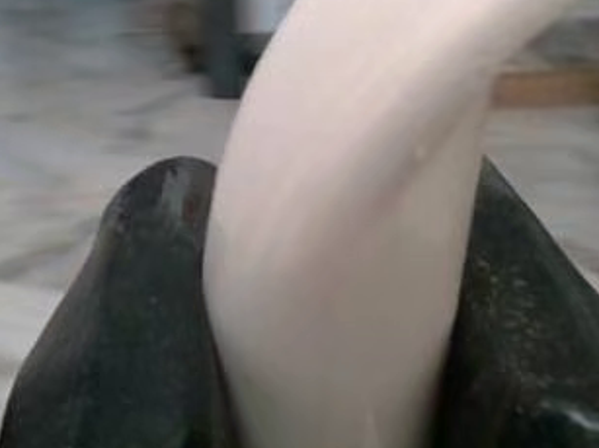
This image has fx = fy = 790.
> How distant is the spot at column 270, row 359 from the spot at column 264, row 425 in cm? Answer in a sentence.
In the real scene, the spot at column 264, row 425 and the spot at column 270, row 359 are separated by 0.7 cm, point to point.
> How far does the spot at column 459, row 67 lie from the point of view of this shot in cm? Answer in a sentence.
The camera sees the spot at column 459, row 67 at a depth of 9.6 cm.
> From this vantage point, how far off is the spot at column 463, row 28 in cm? Answer in a sentence.
The distance from the camera to the spot at column 463, row 28 is 9.5 cm.
> camera to the spot at column 264, row 425 distance pls
(Unit: cm) Answer in a sentence.
Looking through the camera, the spot at column 264, row 425 is about 6.7 cm away.
